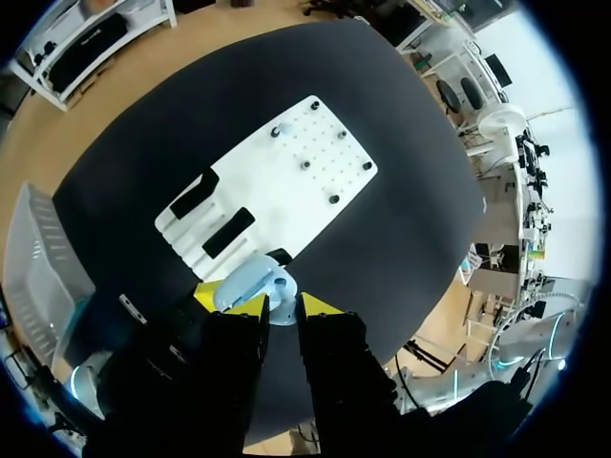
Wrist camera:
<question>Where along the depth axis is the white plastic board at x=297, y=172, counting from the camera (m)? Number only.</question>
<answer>0.264</answer>
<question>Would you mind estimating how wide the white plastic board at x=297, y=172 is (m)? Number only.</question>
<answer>0.160</answer>
